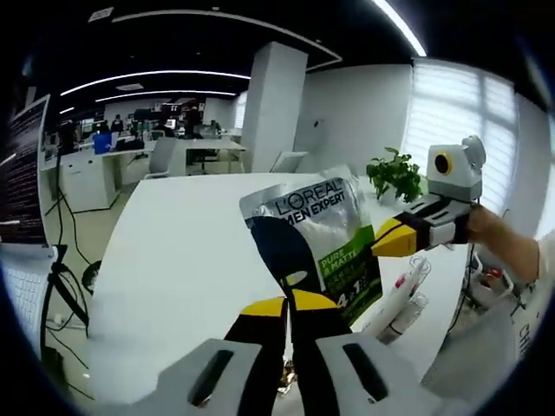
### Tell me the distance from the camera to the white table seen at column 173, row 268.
33 cm

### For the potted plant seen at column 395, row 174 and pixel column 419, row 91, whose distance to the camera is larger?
pixel column 419, row 91

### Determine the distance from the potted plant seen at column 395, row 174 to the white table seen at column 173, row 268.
105 cm

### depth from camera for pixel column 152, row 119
345 cm

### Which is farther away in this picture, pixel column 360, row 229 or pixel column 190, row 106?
pixel column 190, row 106

